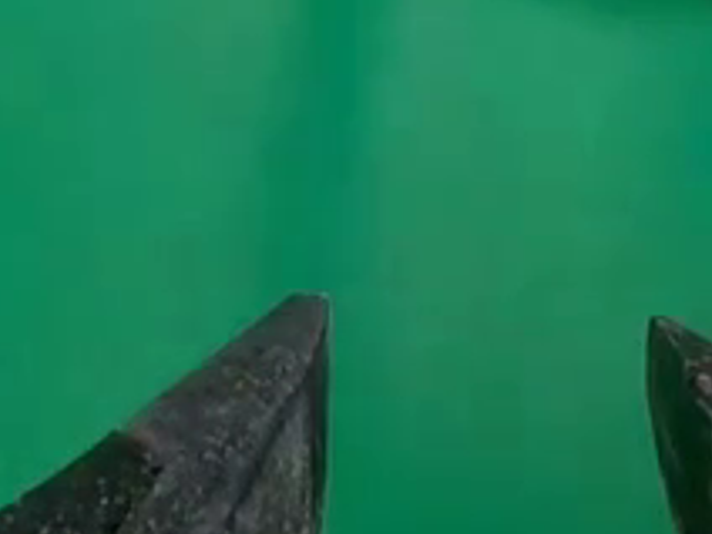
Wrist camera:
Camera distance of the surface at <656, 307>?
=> 15.5 inches
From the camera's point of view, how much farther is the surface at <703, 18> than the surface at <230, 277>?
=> 4.7 inches
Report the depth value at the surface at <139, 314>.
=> 14.3 inches
